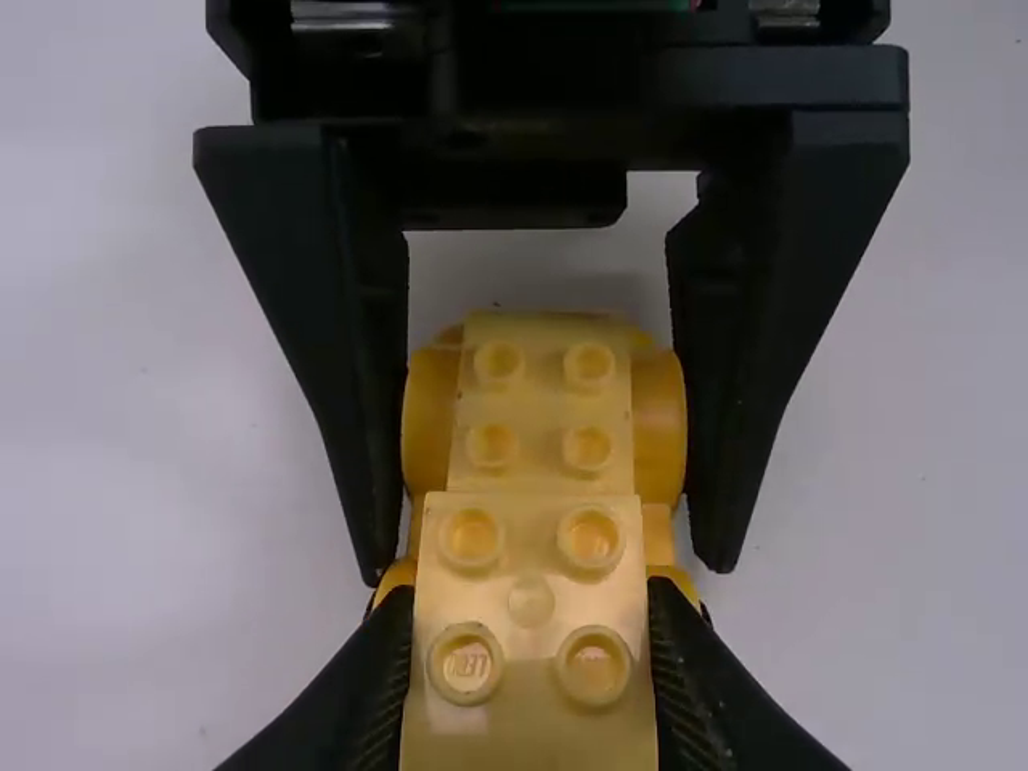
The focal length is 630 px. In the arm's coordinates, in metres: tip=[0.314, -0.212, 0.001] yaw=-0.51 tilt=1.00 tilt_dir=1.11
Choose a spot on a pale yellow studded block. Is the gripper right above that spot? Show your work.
Pale yellow studded block: pixel (529, 603)
Spot straight below the gripper: (530, 619)
Offset right in the image ≈ 0.001 m
Offset up in the image ≈ 0.000 m
Image right, in the arm's axes = (cos(yaw), sin(yaw)) = (cos(-0.51), sin(-0.51)) = (0.873, -0.488)
Image up, in the arm's axes = (-sin(yaw), cos(yaw)) = (0.488, 0.873)
Move = offset right × image right + offset up × image up = 0.001 × (0.873, -0.488) + 0.000 × (0.488, 0.873) = (0.001, 0.000) m
Goal = tip + move = (0.314, -0.212) + (0.001, 0.000) = (0.315, -0.212) m
Distance to move = √(0.001² + 0.000²) = 0.001 m
Lined up (within 0.02 m)? 0.001 < 0.02, so yes
